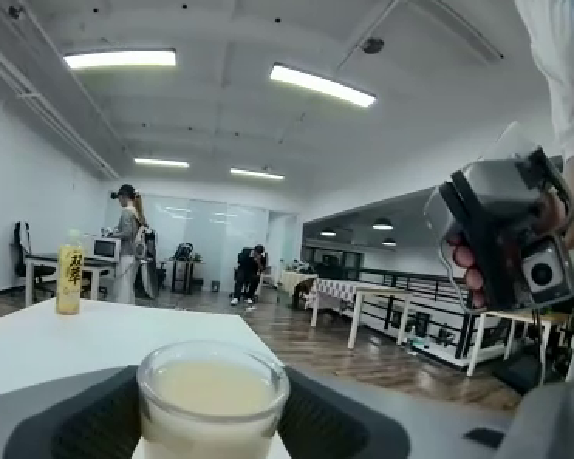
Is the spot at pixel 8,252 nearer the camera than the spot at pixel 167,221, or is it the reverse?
The spot at pixel 8,252
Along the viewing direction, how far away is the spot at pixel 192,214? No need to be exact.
5.5 meters
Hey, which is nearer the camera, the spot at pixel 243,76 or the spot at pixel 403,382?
The spot at pixel 403,382
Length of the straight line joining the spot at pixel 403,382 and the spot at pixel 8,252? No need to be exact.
5.1 meters
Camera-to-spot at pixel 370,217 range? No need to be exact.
6.4 meters
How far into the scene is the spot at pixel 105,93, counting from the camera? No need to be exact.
3.1 meters
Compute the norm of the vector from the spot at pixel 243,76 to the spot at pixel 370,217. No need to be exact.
4.6 meters
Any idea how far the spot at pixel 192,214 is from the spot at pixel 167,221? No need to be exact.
0.7 meters
